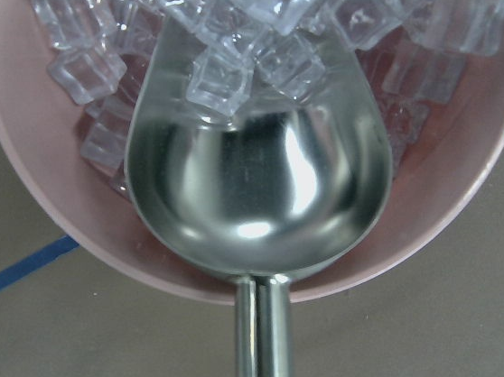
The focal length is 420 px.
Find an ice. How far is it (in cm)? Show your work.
Location: (89, 73)
Edges: (67, 90), (113, 50)
Apparent size = sqrt((113 - 67)**2 + (90 - 50)**2) = 61 px
Actual size ~ 2.8 cm
Depth = focal length * actual size / apparent size = 420 * 2.8 / 61 = 19.3 cm
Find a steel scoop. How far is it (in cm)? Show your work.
Location: (262, 193)
Edges: (137, 211), (369, 228)
Apparent size = sqrt((369 - 137)**2 + (228 - 211)**2) = 233 px
Actual size ~ 8.6 cm
Depth = focal length * actual size / apparent size = 420 * 8.6 / 233 = 15.5 cm
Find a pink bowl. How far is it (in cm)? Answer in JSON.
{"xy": [446, 166], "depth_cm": 17.4}
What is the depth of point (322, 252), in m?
0.148
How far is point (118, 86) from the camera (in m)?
0.198
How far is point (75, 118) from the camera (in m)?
0.197
